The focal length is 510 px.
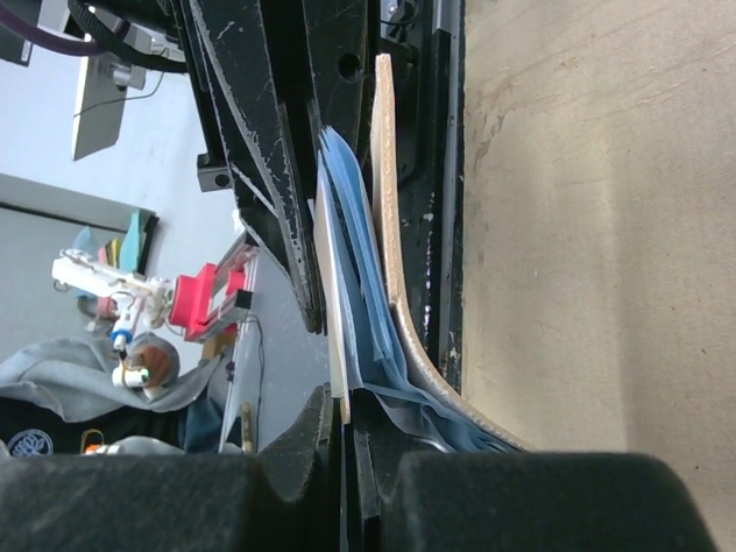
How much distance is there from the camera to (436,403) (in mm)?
130

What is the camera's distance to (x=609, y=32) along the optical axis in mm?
255

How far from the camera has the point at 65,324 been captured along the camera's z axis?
249.9 cm

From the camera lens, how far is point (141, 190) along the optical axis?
268.8 centimetres

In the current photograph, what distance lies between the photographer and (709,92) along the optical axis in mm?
200

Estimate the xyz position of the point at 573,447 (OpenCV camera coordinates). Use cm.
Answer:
(9.0, 7.5, 22.2)

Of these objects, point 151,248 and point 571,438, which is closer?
point 571,438

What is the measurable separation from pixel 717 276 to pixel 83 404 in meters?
1.134

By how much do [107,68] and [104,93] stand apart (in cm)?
5.9

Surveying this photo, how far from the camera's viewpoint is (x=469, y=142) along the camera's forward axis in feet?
1.146

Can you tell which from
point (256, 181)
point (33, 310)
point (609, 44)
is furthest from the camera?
point (33, 310)

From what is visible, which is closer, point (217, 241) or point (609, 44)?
point (609, 44)

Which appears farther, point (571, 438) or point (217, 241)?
point (217, 241)

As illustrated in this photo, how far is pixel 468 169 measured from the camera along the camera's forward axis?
0.344 meters

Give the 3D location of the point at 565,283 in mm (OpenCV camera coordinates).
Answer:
(95, 4, 246)

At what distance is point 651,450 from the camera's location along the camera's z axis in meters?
0.190

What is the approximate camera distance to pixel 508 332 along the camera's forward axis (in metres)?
0.275

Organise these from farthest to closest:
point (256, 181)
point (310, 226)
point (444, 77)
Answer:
point (444, 77)
point (256, 181)
point (310, 226)

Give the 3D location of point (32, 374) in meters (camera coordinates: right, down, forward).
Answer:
(-0.689, 0.202, 1.003)

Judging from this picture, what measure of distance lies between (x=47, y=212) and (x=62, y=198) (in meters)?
0.131

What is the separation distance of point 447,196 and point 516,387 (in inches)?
6.08

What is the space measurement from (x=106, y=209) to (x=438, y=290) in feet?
9.019

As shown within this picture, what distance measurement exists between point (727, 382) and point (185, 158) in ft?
9.687
